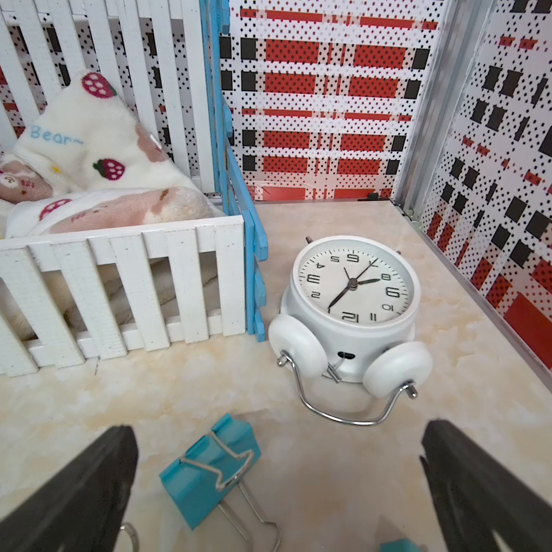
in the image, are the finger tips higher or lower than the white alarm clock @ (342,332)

lower

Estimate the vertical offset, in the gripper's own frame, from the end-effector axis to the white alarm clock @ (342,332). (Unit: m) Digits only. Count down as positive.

+0.043

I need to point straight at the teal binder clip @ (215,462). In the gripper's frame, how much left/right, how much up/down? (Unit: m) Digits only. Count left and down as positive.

+0.034, +0.077

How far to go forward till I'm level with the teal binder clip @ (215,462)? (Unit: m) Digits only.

0.046

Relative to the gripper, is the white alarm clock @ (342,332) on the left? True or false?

false

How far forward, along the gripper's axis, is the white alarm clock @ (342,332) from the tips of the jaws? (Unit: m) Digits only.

0.112

